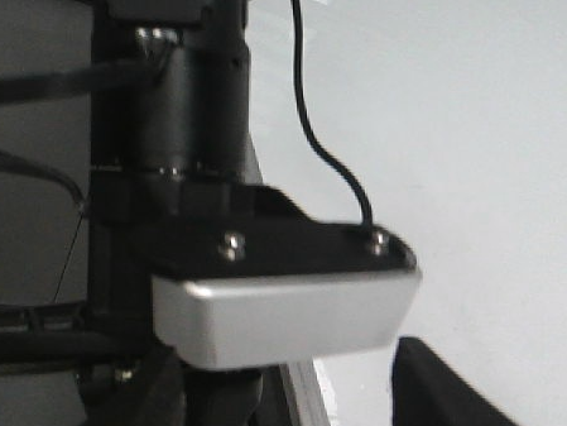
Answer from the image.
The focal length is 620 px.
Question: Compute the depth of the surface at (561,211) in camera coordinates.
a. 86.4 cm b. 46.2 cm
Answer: b

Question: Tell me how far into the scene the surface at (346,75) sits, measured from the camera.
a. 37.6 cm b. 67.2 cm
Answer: b

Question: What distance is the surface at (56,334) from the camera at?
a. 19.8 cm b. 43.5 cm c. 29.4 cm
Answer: a

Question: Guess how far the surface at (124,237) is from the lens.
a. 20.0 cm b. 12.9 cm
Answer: a

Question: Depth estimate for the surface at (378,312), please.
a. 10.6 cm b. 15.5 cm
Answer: b

